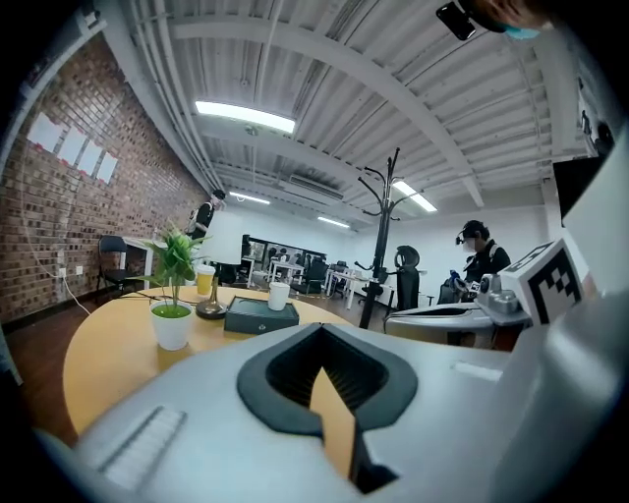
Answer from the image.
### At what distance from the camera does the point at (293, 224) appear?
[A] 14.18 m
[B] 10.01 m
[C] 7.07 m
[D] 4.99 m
D

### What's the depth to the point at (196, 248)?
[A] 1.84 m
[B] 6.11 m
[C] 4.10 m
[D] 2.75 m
A

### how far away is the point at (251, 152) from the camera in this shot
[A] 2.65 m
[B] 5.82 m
A

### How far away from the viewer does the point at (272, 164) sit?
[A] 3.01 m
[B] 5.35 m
A

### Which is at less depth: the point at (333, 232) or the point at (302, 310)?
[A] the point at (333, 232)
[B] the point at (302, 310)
B

